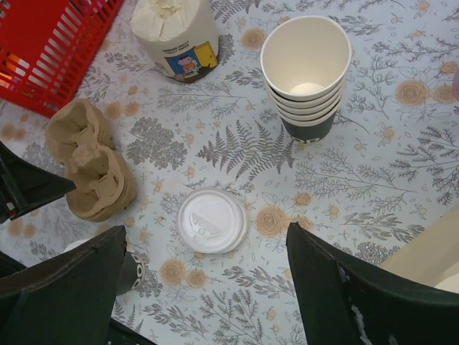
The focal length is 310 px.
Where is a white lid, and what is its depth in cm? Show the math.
Position in the image: (212, 225)
Opposite edges: (177, 220), (246, 220)
Span in pixels = 246 − 177 = 69 px
Physical span ≈ 9.9 cm
Depth = focal length × physical span / span in pixels = 310 × 9.9 / 69 = 44.5 cm
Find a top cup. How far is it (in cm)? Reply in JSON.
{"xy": [306, 54], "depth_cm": 33.6}
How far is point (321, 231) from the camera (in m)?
0.428
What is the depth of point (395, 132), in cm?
42.4
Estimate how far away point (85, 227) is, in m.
0.558
